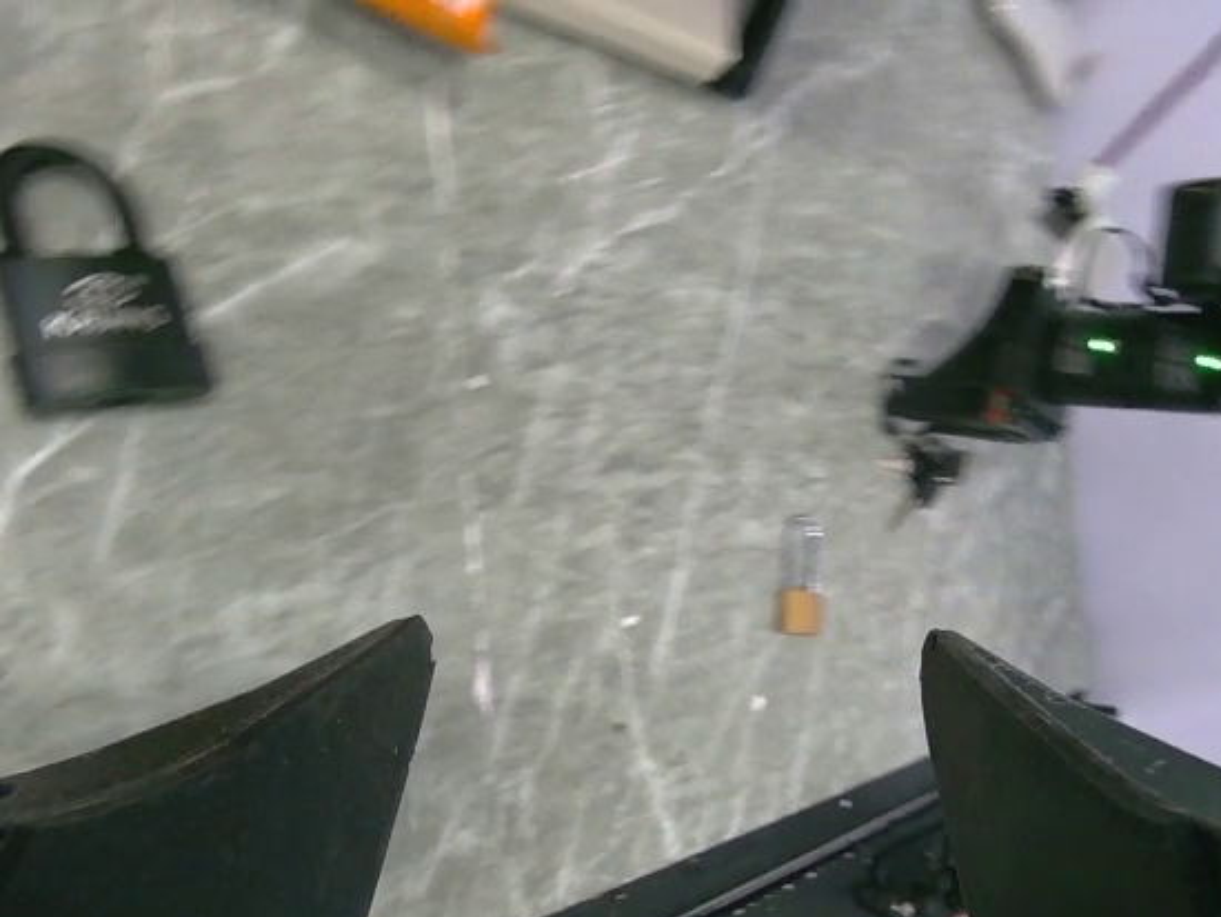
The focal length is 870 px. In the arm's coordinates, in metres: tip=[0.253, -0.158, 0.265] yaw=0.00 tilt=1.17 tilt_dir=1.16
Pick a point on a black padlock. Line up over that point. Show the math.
Black padlock: at (101, 331)
Where the gripper would land: (245, 639)
Error right in the picture ~ -0.059 m
Error up in the picture ~ 0.099 m
Picture right, in the arm's axes = (cos(yaw), sin(yaw)) = (cos(0.00), sin(0.00)) = (1.000, 0.000)
Picture up, in the arm's axes = (-sin(yaw), cos(yaw)) = (0.000, 1.000)
Move = error right * picture right + error up * picture up = -0.059 * (1.000, 0.000) + 0.099 * (0.000, 1.000) = (-0.059, 0.099) m
New position = tip + move = (0.253, -0.158) + (-0.059, 0.099) = (0.194, -0.059) m
Length of the move = sqrt((-0.059)**2 + 0.099**2) = 0.115 m
Already lined up (within 0.02 m)? 0.115 >= 0.02, so no
